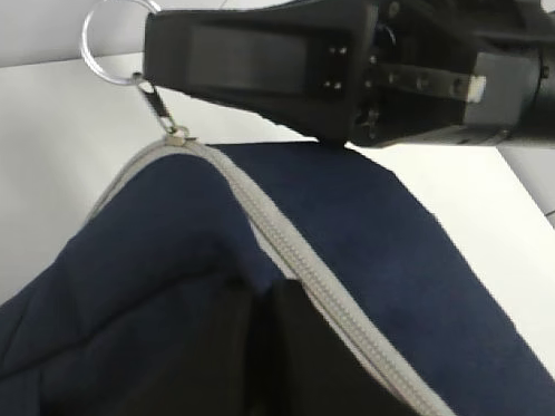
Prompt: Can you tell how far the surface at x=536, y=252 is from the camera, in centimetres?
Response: About 67.1 cm

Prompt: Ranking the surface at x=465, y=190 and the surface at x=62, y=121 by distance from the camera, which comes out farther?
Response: The surface at x=465, y=190

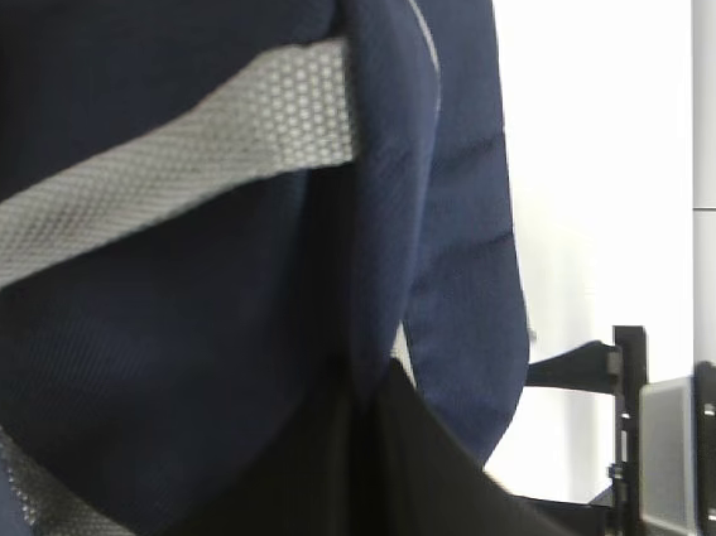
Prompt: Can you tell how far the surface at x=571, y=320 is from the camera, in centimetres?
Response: About 59.8 cm

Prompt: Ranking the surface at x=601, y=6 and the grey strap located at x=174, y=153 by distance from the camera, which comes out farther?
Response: The surface at x=601, y=6

